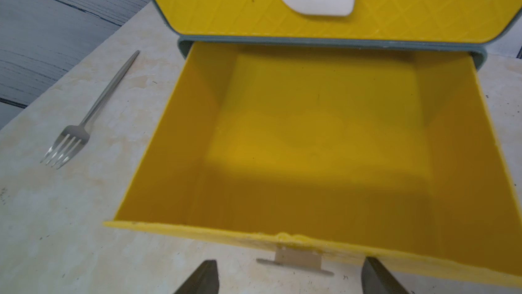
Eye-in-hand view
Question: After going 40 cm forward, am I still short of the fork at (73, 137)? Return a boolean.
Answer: false

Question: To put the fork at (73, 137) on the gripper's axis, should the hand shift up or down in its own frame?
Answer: You'd move down.

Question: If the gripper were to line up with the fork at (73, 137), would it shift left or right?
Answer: Left for the fork at (73, 137).

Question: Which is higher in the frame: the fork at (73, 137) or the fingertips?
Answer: In the frame, the fork at (73, 137) appears higher than the fingertips.

